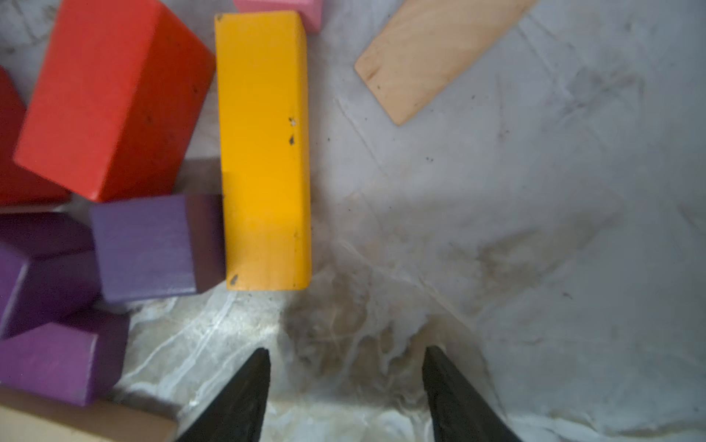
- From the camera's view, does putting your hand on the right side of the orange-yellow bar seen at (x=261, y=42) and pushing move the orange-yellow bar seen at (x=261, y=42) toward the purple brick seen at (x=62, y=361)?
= yes
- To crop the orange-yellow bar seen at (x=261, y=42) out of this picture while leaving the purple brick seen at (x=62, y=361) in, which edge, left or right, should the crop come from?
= right
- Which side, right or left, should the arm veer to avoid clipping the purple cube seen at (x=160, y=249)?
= right
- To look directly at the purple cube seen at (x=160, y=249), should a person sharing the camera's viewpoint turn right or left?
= left
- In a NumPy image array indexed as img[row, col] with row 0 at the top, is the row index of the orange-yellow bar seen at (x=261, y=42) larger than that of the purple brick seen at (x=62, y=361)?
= no
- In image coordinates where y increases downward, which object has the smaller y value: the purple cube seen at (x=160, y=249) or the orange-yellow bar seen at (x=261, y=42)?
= the orange-yellow bar
